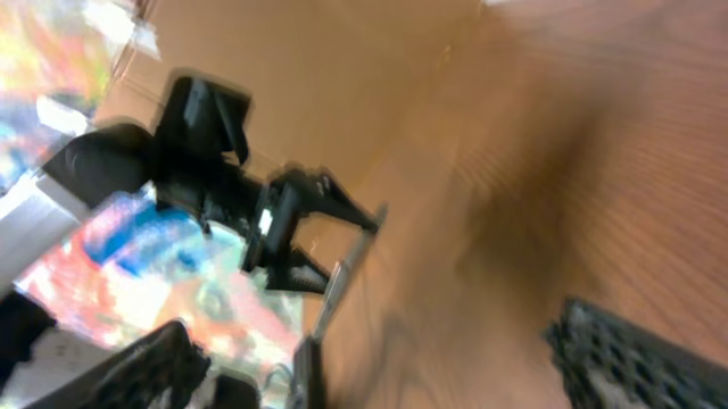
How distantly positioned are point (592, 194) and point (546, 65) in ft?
0.846

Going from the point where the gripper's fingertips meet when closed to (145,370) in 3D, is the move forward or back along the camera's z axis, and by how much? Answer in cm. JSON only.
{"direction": "back", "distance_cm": 2.4}

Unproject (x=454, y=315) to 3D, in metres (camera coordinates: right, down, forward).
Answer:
(0.107, 0.128, 0.419)

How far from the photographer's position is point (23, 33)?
29.89 inches

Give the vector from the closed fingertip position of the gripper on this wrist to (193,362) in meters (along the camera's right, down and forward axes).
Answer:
(-0.041, 0.005, -0.004)

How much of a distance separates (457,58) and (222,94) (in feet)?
2.144

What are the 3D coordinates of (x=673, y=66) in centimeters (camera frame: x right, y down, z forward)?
(29.0, -12.6, 33.8)

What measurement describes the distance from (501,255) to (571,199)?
0.302 ft

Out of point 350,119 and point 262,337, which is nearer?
point 350,119

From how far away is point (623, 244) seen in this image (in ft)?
0.962

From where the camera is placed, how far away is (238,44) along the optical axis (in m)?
0.810

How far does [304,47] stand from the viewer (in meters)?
0.829

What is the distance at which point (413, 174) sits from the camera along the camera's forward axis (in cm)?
71.5

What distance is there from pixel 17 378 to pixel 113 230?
696 mm

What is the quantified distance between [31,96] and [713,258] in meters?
1.152

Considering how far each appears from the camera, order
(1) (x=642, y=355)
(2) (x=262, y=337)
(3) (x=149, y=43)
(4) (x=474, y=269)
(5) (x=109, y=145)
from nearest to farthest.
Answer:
(1) (x=642, y=355)
(5) (x=109, y=145)
(4) (x=474, y=269)
(3) (x=149, y=43)
(2) (x=262, y=337)

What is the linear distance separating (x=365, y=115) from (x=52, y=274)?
94.6 centimetres

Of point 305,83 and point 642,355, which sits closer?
point 642,355

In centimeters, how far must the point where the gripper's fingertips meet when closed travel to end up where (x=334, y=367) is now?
55.1

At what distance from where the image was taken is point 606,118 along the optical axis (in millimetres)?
375

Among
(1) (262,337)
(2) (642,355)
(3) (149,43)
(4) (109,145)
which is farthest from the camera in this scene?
(1) (262,337)

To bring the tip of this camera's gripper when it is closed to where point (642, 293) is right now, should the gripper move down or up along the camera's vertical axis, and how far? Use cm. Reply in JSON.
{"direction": "down", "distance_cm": 3.1}

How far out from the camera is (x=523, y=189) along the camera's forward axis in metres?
0.429

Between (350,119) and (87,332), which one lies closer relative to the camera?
(350,119)

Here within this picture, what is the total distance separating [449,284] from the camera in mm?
454

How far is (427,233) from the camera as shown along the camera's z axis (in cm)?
56.0

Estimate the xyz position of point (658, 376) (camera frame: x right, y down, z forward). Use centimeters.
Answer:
(5.1, 3.0, 6.3)
